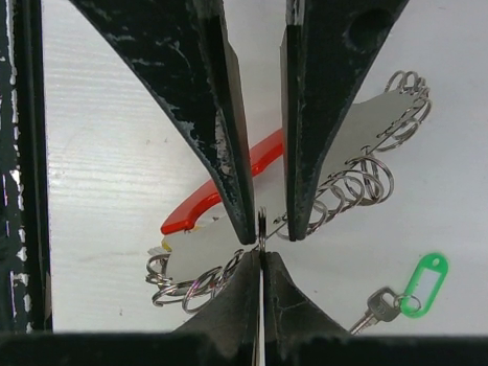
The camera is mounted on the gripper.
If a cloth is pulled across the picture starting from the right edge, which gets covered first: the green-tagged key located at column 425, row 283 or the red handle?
The green-tagged key.

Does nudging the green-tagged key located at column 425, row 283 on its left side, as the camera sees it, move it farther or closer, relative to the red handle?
Farther.

